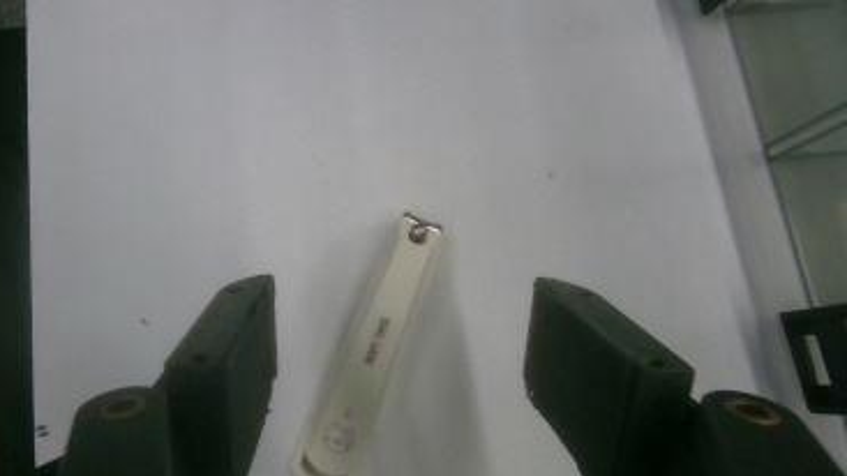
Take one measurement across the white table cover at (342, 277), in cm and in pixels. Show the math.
True size ≈ 19.6 cm
Edge pixels: (33, 277), (746, 277)
Size in pixels = 746 − 33 = 713 px
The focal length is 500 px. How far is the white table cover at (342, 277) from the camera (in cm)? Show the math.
Depth = focal length × true size / size in pixels = 500 × 19.6 / 713 = 13.7 cm
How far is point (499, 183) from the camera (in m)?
0.142
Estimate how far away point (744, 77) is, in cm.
14.9
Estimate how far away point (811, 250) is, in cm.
13.5
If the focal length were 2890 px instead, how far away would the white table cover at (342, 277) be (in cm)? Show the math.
Depth = focal length × true size / size in pixels = 2890 × 19.6 / 713 = 79.4 cm
